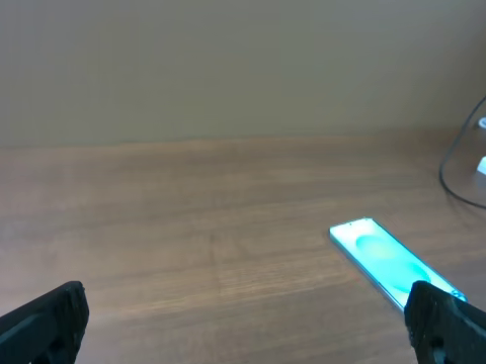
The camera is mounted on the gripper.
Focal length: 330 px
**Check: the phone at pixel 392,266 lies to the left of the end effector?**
no

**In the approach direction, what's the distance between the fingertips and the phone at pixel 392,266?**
8.2 inches

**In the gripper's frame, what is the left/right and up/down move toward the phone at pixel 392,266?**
right 6.1 inches, then down 6.5 inches

